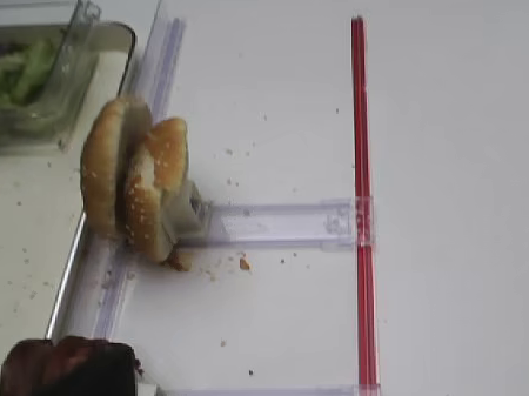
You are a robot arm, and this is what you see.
forward gap from the gripper tips along the approach axis to the red strip: 0.247 metres
left or right from the fingertips to the red strip: Right
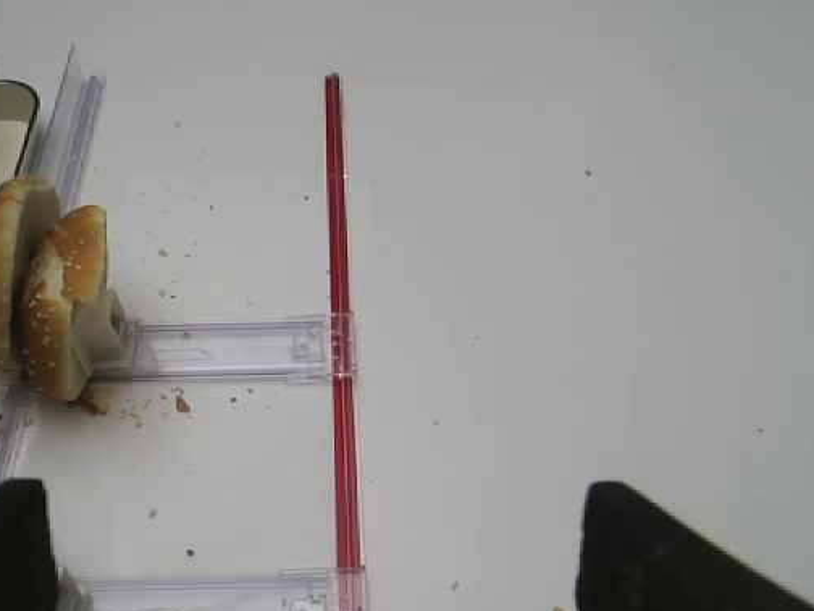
forward gap from the gripper tips along the approach axis to the red strip: 0.207 metres
left or right from the fingertips to the red strip: Right
